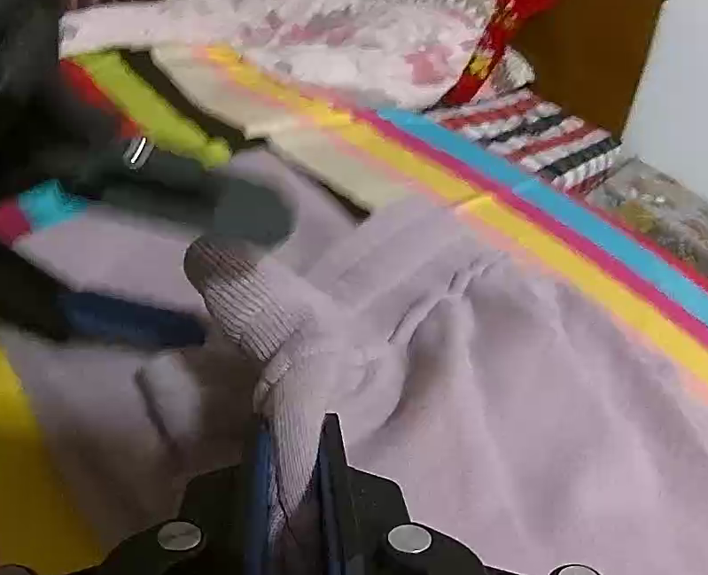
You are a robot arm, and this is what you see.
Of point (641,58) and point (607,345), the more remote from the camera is point (641,58).
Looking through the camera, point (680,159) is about 1348 mm away.
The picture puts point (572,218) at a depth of 450 mm.
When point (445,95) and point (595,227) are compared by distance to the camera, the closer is point (595,227).
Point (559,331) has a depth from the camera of 223 mm.
